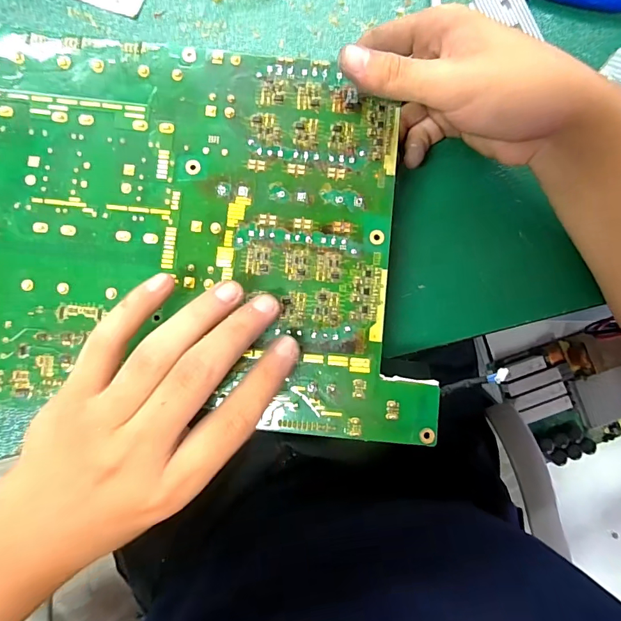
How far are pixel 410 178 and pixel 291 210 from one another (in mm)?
94

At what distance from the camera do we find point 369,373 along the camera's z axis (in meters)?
0.203

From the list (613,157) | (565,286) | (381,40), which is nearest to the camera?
(613,157)

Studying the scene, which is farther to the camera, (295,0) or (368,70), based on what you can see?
(295,0)

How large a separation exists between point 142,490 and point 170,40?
26.4 cm

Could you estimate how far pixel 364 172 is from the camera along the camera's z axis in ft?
0.666

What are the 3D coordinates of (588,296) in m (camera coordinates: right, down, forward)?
(0.174, -0.009, 0.238)

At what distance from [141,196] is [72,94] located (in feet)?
0.222

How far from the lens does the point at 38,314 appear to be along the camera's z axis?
0.210 m

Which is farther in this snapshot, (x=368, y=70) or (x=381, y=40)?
(x=381, y=40)

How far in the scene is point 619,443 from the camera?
794mm

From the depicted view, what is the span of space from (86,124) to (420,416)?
0.229m

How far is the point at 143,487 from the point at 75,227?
131 mm

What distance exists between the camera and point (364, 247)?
0.668ft

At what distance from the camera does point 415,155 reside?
0.219m

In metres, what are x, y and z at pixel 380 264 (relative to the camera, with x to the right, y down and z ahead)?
(0.037, -0.025, 0.203)

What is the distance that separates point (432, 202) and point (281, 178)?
0.341 ft

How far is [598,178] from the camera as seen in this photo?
0.598 feet

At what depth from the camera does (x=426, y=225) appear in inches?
9.77

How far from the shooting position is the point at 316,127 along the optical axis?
20.3cm

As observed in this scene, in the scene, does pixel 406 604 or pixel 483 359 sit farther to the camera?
pixel 483 359

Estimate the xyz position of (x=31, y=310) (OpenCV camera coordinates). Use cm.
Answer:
(-13.8, -0.2, 21.0)

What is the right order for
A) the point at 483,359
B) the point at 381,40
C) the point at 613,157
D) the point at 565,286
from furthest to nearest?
the point at 483,359
the point at 565,286
the point at 381,40
the point at 613,157
